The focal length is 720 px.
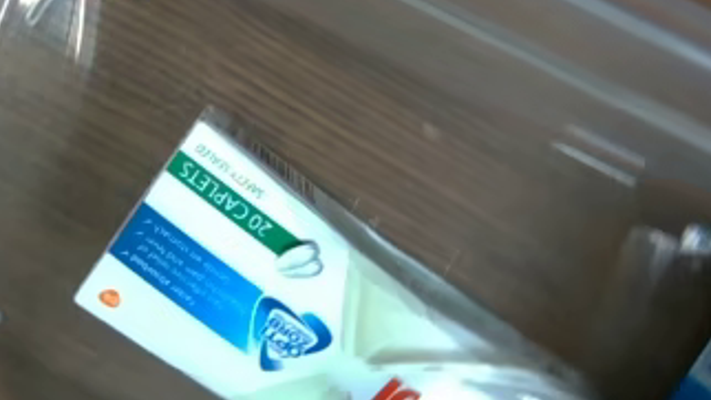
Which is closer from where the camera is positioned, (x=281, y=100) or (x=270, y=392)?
(x=270, y=392)

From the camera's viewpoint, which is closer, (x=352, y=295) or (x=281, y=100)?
(x=352, y=295)

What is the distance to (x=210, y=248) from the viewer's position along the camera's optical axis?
15.0cm

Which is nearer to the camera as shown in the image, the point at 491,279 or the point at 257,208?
the point at 257,208

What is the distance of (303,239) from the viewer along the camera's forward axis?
0.496 ft

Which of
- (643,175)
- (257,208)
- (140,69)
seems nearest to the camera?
(257,208)

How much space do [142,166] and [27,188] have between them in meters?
0.031

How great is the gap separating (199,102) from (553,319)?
10.7 centimetres

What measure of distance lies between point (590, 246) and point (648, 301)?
2.2 centimetres

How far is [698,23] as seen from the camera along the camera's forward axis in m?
0.190

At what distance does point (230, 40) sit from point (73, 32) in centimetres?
3.9

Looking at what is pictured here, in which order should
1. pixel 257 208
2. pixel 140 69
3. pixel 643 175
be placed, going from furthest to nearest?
pixel 643 175, pixel 140 69, pixel 257 208

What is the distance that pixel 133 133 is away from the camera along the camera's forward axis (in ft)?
0.580

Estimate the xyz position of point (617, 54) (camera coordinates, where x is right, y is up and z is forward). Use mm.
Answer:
(62, 35, 189)

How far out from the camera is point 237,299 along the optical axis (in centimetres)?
15.3

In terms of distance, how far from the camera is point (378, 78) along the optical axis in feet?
0.598

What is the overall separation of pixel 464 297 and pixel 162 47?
0.101 meters

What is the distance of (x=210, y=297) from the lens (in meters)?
0.153

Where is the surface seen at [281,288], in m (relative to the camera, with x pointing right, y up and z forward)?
(-0.016, -0.019, 0.153)

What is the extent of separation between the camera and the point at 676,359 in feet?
0.674

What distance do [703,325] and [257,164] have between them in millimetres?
129

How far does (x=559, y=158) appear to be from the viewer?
7.54 inches

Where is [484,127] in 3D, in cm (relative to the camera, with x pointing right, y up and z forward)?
(3.1, 1.8, 18.8)
